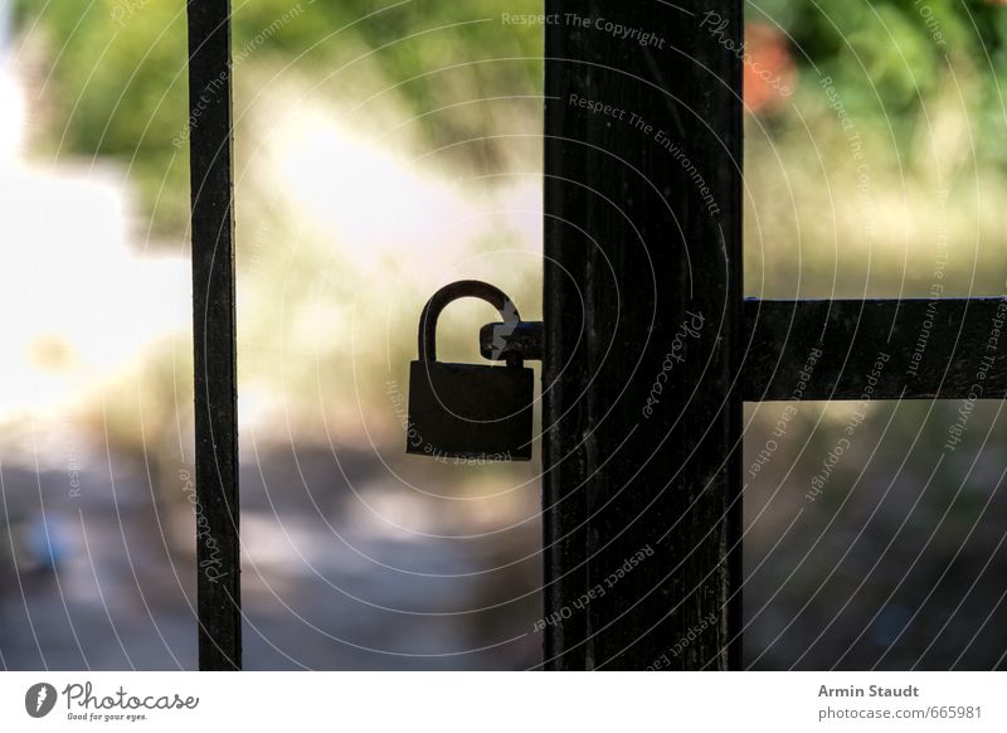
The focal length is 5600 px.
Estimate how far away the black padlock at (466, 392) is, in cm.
183.2
